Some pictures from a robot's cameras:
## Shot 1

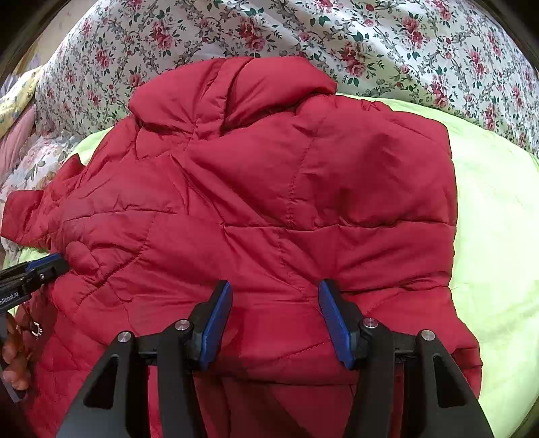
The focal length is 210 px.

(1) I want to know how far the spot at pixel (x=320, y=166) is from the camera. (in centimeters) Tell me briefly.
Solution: Maybe 10.7 cm.
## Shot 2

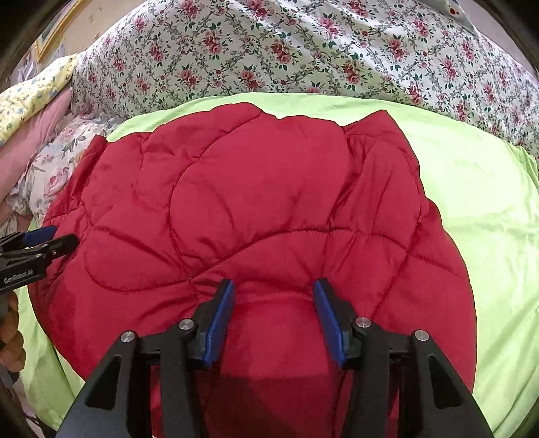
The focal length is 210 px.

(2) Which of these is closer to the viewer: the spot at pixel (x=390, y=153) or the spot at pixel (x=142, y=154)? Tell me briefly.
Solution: Pretty sure it's the spot at pixel (x=390, y=153).
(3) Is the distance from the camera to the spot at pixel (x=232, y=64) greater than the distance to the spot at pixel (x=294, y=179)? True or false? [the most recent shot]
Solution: True.
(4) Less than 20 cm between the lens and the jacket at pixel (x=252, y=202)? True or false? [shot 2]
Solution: True.
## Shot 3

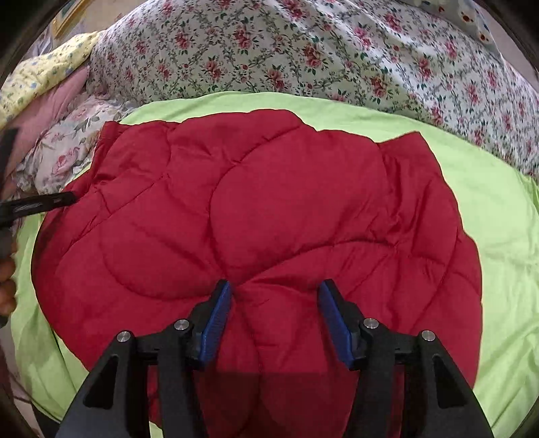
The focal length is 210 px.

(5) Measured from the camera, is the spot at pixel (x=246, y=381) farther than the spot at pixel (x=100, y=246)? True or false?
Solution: False.
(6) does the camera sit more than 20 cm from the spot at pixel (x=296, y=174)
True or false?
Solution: False.
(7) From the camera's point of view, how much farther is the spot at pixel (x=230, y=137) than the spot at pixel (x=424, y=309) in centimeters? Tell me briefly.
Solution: Something like 8.3 cm.
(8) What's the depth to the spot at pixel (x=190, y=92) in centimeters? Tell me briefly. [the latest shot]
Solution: That's 39.8 cm.
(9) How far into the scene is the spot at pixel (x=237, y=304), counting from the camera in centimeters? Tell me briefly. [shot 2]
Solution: It's 11.1 cm away.
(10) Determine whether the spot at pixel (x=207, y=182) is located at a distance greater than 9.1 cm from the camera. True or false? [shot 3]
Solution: True.
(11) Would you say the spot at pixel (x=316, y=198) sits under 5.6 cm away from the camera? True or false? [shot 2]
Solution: False.
